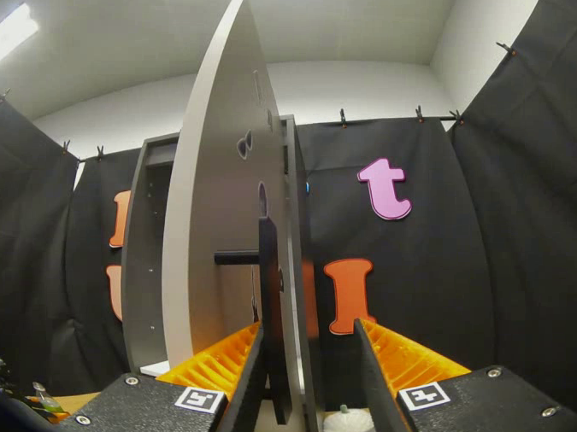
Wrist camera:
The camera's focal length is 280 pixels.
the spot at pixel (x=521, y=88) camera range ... 65.0 cm
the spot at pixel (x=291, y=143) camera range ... 64.6 cm
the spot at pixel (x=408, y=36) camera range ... 179.9 cm
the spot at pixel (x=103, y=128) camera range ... 188.7 cm
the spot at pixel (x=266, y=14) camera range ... 159.8 cm
